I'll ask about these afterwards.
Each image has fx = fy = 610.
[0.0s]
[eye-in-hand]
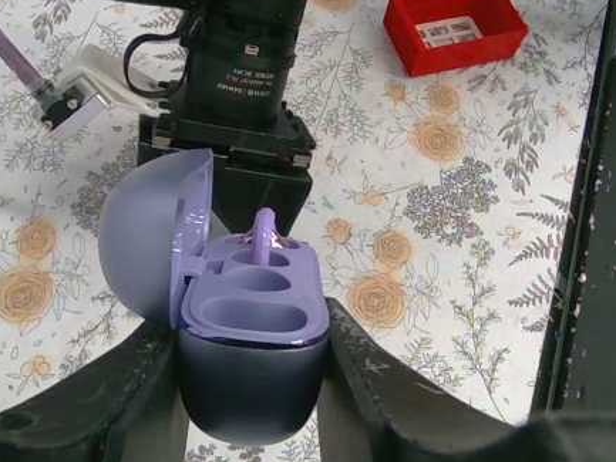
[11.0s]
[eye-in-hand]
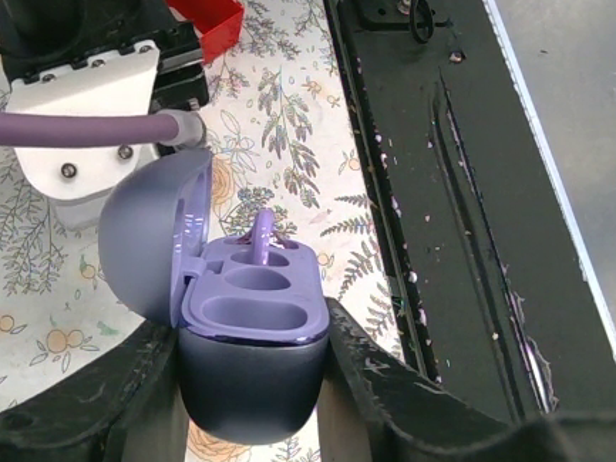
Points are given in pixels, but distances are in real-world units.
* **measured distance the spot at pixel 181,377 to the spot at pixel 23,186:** 29cm
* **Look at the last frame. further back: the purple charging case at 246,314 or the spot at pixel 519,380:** the spot at pixel 519,380
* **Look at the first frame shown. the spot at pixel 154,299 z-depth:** 11cm
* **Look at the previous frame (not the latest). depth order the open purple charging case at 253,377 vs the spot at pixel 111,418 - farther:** the open purple charging case at 253,377
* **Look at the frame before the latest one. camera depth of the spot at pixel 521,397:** 40cm
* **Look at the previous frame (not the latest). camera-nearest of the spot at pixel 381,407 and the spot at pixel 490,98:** the spot at pixel 381,407
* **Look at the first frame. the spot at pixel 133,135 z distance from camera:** 46cm
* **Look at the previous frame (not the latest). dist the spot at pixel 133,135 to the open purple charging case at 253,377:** 39cm
